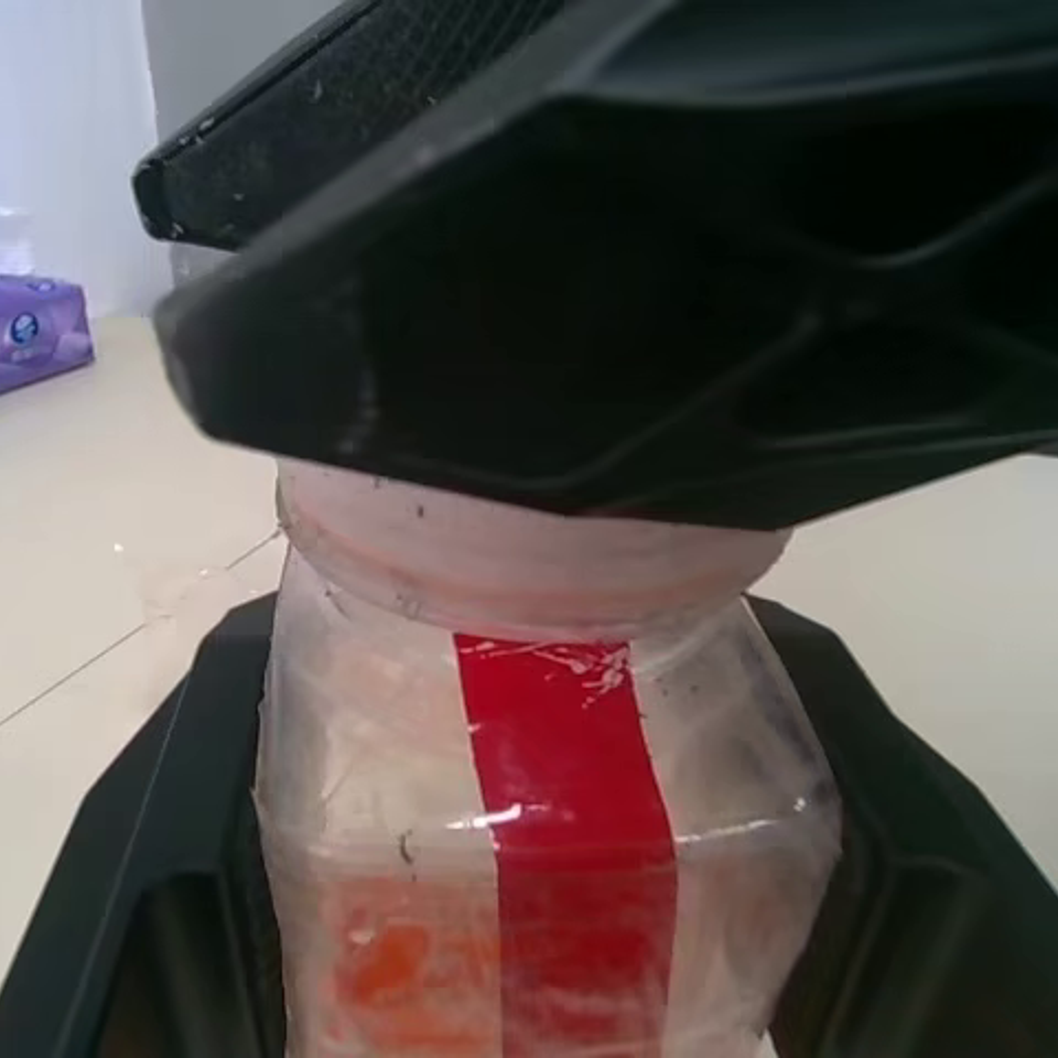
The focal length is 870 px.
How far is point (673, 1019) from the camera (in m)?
0.062
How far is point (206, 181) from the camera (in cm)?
6.8
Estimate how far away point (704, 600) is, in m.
0.062
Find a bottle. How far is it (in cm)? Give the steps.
Pixel: (547, 803)
Edges: (258, 760), (823, 760)
Size in pixels = 823 - 258 = 565 px
Physical size ≈ 4.1 cm
Distance from the camera = focal length · physical size / size in pixels = 870 · 4.1 / 565 = 6.3 cm
